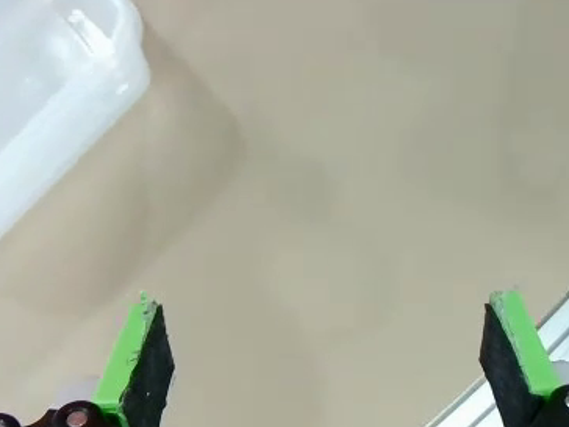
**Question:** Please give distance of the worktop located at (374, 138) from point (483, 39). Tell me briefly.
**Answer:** ~13.4 cm

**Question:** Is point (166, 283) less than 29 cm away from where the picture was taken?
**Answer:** no

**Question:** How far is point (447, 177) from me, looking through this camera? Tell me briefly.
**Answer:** Roughly 44.5 cm.

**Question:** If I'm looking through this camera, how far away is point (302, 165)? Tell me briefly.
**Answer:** Somewhere near 45.6 cm.

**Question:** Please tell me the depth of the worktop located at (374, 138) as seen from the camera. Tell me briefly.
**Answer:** Depth: 45.4 cm.

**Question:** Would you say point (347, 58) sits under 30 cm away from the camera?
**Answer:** no

